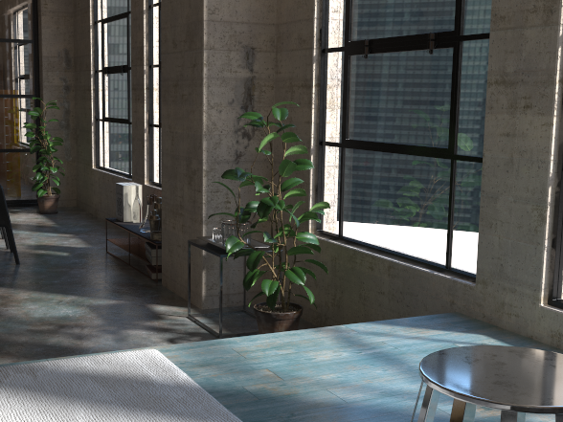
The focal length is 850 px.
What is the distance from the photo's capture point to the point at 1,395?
308cm

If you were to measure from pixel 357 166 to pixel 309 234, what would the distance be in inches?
21.9

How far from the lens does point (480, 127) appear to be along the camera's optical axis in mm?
4425

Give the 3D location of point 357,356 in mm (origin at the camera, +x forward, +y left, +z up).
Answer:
(3691, -331, -634)

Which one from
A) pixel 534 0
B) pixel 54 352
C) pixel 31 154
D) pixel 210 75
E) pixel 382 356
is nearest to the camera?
pixel 382 356

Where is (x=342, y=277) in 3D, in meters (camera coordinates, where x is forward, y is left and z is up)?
(5.58, -0.40, -0.43)

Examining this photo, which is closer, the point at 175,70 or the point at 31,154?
the point at 175,70

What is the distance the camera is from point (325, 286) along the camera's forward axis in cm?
579

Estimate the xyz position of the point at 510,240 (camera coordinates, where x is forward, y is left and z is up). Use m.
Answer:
(4.14, -1.11, -0.14)

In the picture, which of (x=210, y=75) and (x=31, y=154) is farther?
(x=31, y=154)

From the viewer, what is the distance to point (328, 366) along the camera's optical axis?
11.6 feet

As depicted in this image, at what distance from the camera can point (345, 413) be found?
3.00 meters

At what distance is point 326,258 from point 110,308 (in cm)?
171

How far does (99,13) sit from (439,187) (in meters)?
7.31

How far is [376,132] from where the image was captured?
17.3 feet

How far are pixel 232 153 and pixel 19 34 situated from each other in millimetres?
6691

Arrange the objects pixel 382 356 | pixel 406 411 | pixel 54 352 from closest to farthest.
pixel 406 411
pixel 382 356
pixel 54 352

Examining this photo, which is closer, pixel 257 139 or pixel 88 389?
pixel 88 389

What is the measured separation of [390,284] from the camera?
508 centimetres

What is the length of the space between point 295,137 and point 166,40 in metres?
2.15

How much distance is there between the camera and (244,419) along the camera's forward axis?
115 inches

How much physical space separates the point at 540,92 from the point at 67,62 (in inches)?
357

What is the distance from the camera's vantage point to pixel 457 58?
456cm
